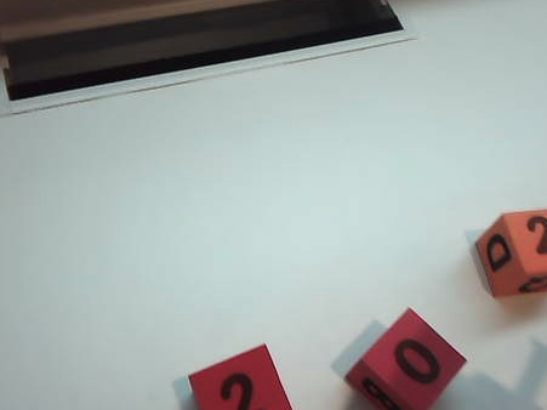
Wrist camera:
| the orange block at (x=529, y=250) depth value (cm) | 40.2 |
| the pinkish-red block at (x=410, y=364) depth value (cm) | 35.1 |
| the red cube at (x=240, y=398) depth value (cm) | 32.8 |
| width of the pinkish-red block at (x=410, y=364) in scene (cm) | 6.5 |
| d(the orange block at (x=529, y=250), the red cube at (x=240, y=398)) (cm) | 23.1 |
